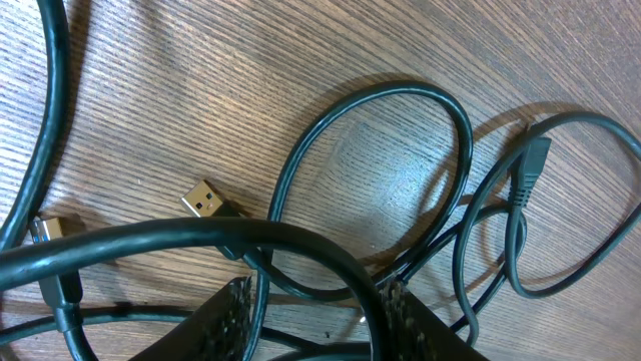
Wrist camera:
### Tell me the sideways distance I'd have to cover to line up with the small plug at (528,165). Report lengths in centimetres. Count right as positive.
11.0

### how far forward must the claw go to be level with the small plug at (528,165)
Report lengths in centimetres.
8.6

